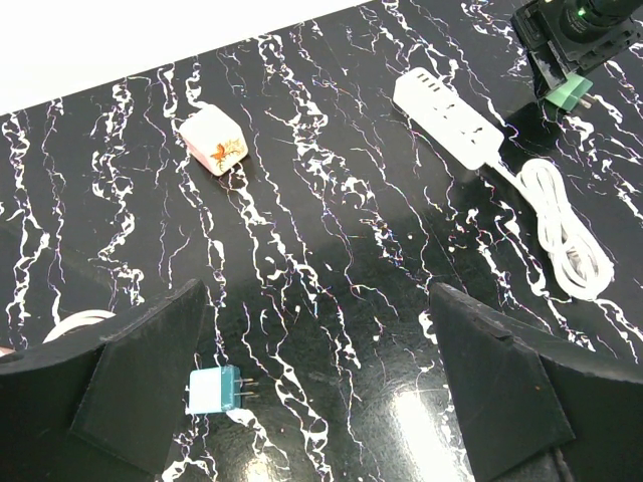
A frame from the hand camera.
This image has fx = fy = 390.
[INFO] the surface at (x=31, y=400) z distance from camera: 6.1 cm.
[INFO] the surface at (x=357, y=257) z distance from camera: 45.3 cm.
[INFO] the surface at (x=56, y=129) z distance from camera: 56.1 cm.
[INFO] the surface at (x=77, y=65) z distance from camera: 56.5 cm.
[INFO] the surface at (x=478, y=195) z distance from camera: 47.8 cm.
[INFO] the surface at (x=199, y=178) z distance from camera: 51.2 cm.
